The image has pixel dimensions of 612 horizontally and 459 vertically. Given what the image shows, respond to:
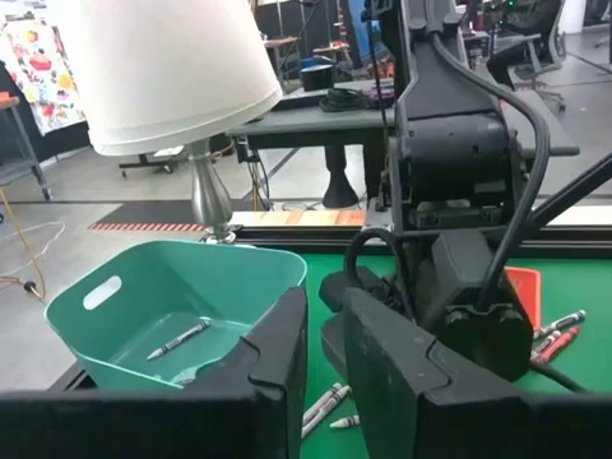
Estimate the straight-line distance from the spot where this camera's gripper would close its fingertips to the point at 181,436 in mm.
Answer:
76

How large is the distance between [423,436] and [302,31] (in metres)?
5.255

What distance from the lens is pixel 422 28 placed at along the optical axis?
315mm

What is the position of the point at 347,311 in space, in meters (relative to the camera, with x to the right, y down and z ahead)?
(0.009, 0.019, 0.096)

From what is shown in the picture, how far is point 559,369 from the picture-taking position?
1.420ft

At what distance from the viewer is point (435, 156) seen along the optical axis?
0.258m

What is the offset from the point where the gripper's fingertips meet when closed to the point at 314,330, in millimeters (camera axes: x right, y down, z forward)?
(5, 112, 427)

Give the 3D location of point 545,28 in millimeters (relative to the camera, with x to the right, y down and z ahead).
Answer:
(2204, -1856, 3897)

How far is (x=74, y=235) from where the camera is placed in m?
3.193

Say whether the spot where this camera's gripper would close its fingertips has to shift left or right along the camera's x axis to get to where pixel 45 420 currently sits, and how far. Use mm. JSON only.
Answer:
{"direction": "left", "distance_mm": 28}

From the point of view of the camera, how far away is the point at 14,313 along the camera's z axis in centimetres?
229.0

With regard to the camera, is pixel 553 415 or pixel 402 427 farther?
pixel 402 427

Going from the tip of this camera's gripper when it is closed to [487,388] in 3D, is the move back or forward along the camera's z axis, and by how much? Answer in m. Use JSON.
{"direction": "back", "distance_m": 0.050}

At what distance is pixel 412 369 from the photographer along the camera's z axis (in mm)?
65

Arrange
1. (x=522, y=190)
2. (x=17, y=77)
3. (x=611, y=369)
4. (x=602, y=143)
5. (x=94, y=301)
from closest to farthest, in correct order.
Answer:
1. (x=522, y=190)
2. (x=611, y=369)
3. (x=94, y=301)
4. (x=602, y=143)
5. (x=17, y=77)

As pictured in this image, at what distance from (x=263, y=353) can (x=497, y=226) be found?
8.88 inches

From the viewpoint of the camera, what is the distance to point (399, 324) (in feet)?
0.272

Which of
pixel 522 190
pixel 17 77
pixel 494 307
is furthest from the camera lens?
pixel 17 77

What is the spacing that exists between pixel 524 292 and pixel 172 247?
45.1 cm

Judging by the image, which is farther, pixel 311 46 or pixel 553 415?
pixel 311 46

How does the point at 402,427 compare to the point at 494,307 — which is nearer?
the point at 402,427

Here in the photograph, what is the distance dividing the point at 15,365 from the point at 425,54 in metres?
2.291

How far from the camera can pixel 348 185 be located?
9.414 feet

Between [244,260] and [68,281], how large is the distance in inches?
98.74

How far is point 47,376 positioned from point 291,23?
4.613 metres

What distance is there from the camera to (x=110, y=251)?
285.8 cm

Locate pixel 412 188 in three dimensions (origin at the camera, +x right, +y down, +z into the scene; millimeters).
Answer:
(67, -26, 267)
